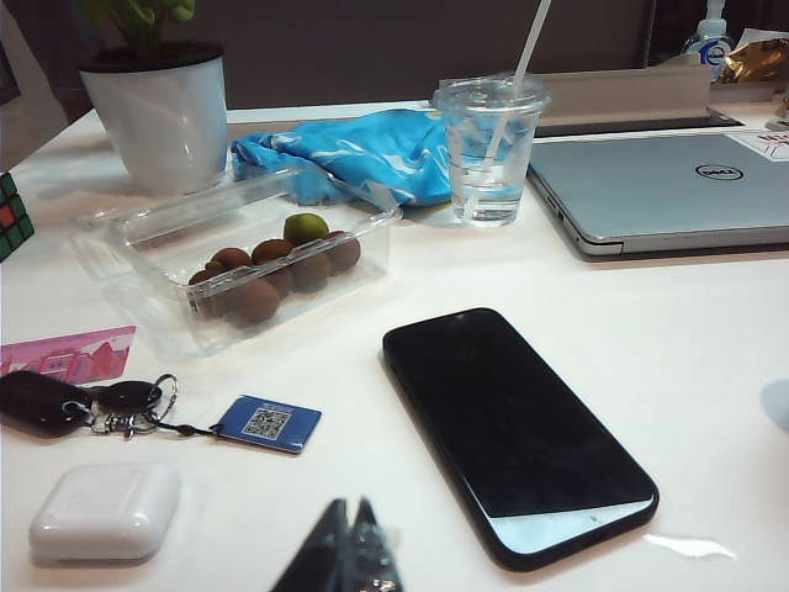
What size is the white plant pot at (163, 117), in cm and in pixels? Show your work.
True size ≈ 13.2 cm
Edge pixels: (150, 49), (160, 192)
Size in the image = √((160 − 150)² + (192 − 49)²) = 143 px
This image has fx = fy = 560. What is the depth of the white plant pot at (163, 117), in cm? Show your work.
Depth = focal length × true size / size in the image = 560 × 13.2 / 143 = 51.7 cm
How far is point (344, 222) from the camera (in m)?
0.51
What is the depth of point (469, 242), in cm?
47.1
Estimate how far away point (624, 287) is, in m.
0.40
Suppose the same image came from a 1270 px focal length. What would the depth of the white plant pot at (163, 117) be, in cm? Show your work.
Depth = focal length × true size / size in the image = 1270 × 13.2 / 143 = 117.2 cm
